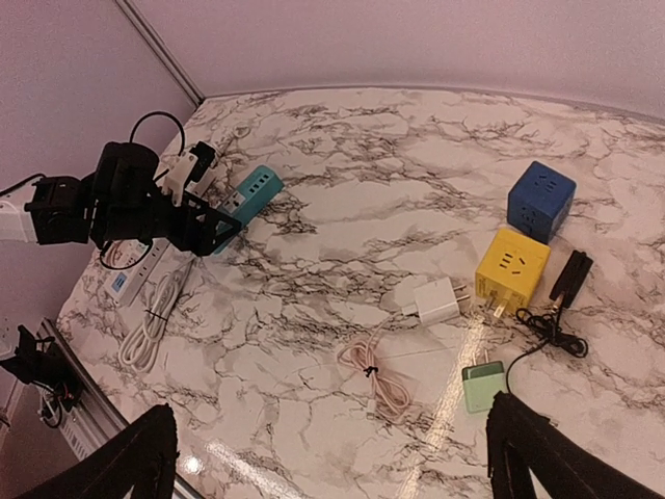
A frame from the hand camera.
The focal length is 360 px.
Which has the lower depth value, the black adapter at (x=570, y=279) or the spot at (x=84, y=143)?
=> black adapter at (x=570, y=279)
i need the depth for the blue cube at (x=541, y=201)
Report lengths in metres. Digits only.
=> 0.325
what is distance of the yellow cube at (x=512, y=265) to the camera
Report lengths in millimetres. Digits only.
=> 306
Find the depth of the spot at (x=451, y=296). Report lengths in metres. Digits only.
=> 0.349
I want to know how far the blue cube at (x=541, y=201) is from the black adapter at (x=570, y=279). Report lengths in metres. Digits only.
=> 0.086
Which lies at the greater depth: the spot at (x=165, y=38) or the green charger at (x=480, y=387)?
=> spot at (x=165, y=38)
